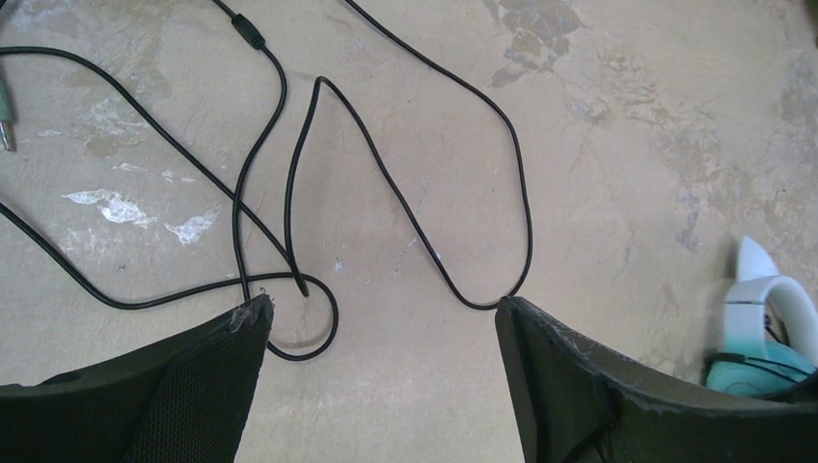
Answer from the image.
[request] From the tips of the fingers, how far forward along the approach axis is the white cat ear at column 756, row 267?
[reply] 170 millimeters ahead.
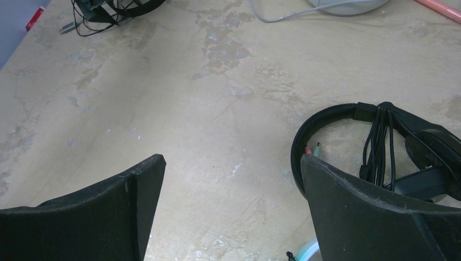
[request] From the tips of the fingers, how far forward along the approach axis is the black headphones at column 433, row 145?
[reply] 66 millimeters ahead.
